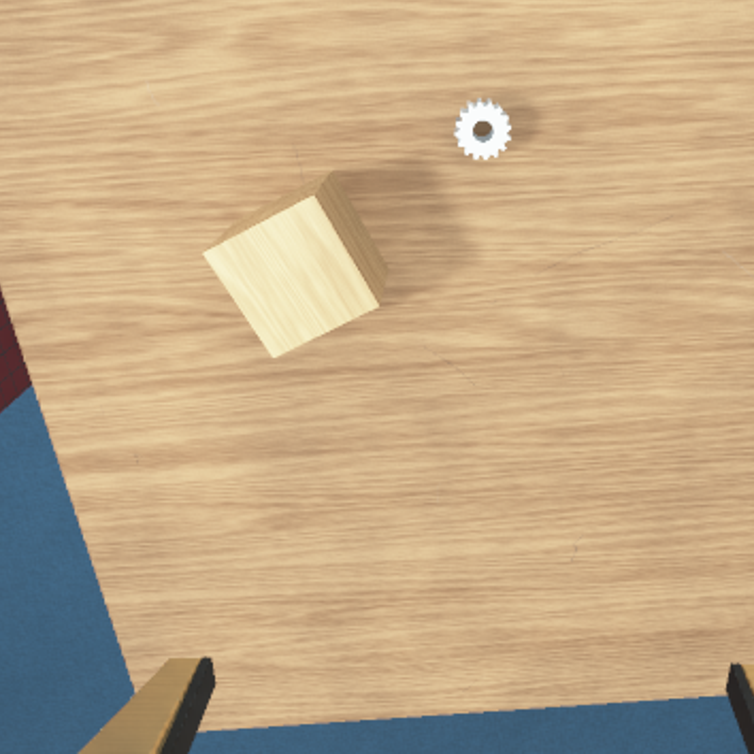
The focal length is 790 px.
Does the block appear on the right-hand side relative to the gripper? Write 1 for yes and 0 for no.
0

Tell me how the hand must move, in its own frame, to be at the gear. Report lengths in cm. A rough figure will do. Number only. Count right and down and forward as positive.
+0, -6, +20

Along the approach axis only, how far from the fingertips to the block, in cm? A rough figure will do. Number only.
16

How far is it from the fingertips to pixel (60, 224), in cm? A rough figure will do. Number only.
26

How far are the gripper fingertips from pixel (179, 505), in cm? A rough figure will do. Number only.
27

